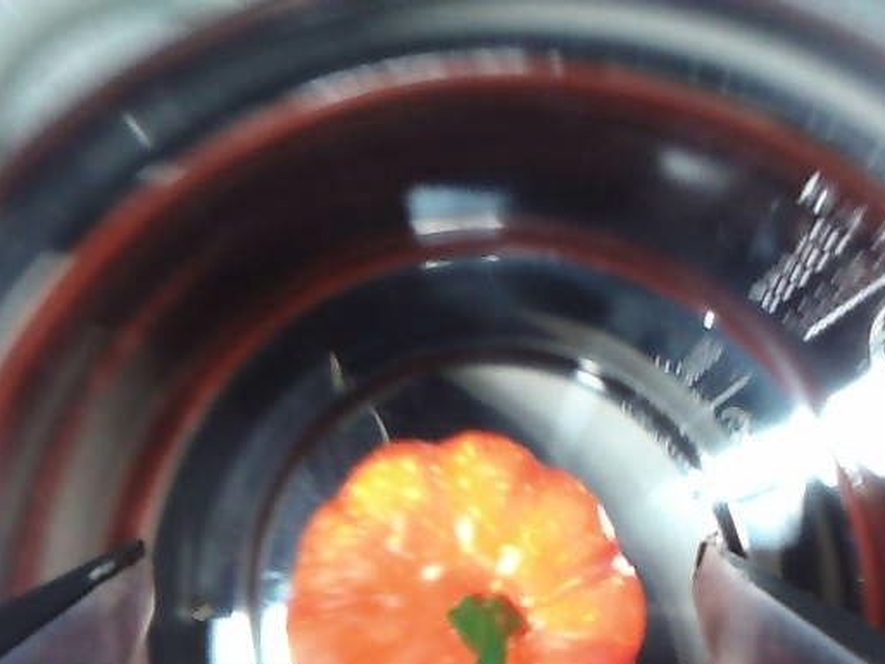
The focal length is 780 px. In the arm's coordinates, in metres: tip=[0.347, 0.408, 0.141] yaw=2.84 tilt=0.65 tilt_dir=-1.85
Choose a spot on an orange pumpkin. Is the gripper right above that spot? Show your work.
Orange pumpkin: at (397, 588)
Where the gripper would land: (425, 566)
Offset right in the image ≈ -0.006 m
Offset up in the image ≈ -0.004 m
Image right, in the arm's axes = (cos(yaw), sin(yaw)) = (cos(2.84), sin(2.84)) = (-0.955, 0.297)
Image up, in the arm's axes = (-sin(yaw), cos(yaw)) = (-0.297, -0.955)
Move = offset right × image right + offset up × image up = -0.006 × (-0.955, 0.297) + (-0.004) × (-0.297, -0.955) = (0.007, 0.002) m
New position = tip + move = (0.347, 0.408) + (0.007, 0.002) = (0.354, 0.410) m
Length of the move = √(0.007² + 0.002²) = 0.007 m
Lined up (within 0.02 m)? 0.007 < 0.02, so yes
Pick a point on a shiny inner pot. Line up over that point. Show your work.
Shiny inner pot: at (430, 259)
Where the gripper would land: (425, 566)
Offset right in the image ≈ 0.000 m
Offset up in the image ≈ 0.086 m
Image right, in the arm's axes = (cos(yaw), sin(yaw)) = (cos(2.84), sin(2.84)) = (-0.955, 0.297)
Image up, in the arm's axes = (-sin(yaw), cos(yaw)) = (-0.297, -0.955)
Move = offset right × image right + offset up × image up = 0.000 × (-0.955, 0.297) + 0.086 × (-0.297, -0.955) = (-0.026, -0.082) m
New position = tip + move = (0.347, 0.408) + (-0.026, -0.082) = (0.321, 0.326) m
Length of the move = √((-0.026)² + (-0.082)²) = 0.086 m
Lined up already (within 0.02 m)? 0.086 ≥ 0.02, so no
